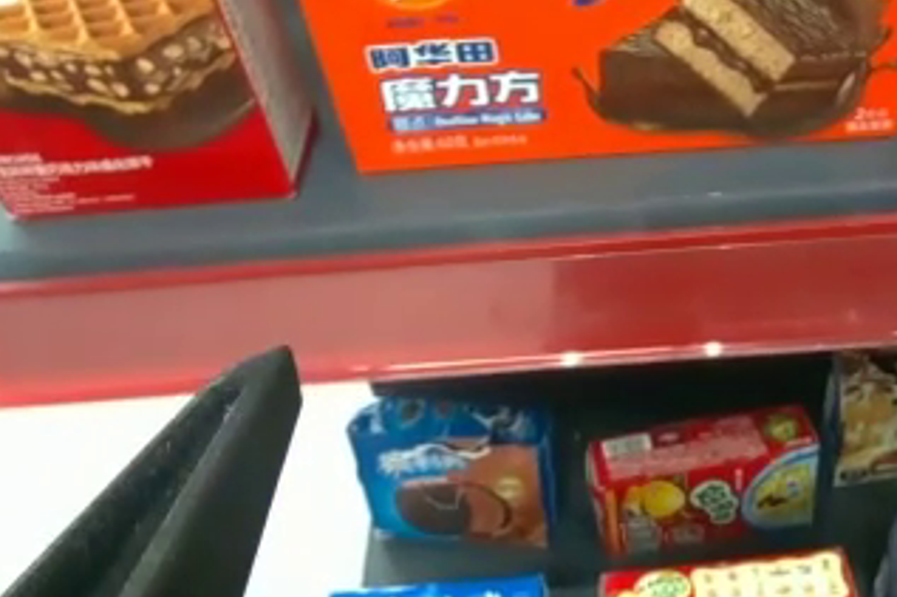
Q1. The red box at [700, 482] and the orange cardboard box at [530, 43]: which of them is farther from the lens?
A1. red box

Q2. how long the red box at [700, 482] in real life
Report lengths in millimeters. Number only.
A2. 146

